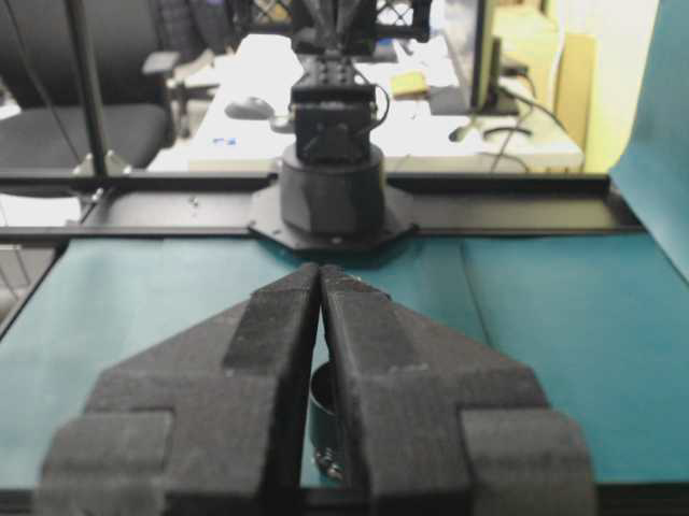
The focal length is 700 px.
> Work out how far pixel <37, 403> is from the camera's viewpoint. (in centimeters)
around 46.2 cm
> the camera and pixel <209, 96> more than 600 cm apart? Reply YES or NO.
NO
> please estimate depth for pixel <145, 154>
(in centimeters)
around 160.7 cm
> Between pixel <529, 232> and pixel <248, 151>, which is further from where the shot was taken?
pixel <248, 151>
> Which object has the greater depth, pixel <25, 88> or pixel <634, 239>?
pixel <25, 88>
